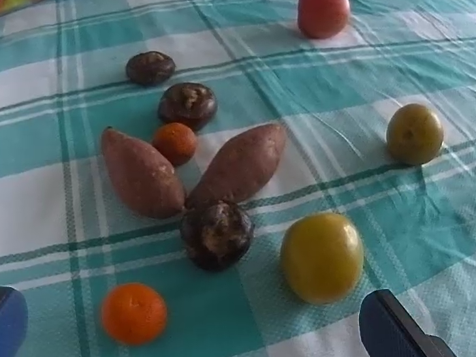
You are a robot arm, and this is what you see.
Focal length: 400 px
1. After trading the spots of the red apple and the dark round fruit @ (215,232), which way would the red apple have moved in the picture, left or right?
left
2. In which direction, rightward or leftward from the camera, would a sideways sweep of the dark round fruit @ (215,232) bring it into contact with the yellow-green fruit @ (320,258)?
rightward
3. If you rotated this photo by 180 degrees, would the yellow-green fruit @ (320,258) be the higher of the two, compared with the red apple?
yes
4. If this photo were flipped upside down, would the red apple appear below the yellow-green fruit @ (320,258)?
yes
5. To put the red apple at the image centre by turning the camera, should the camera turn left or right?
right
